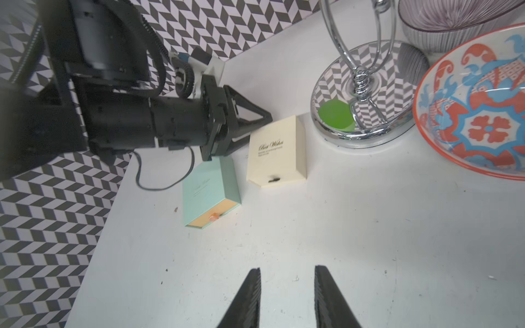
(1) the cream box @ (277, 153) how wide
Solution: 8.8 centimetres
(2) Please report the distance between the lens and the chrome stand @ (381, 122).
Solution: 20.5 centimetres
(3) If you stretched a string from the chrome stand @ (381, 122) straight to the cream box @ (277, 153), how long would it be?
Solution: 12.7 centimetres
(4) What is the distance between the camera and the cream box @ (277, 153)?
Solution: 25.6 centimetres
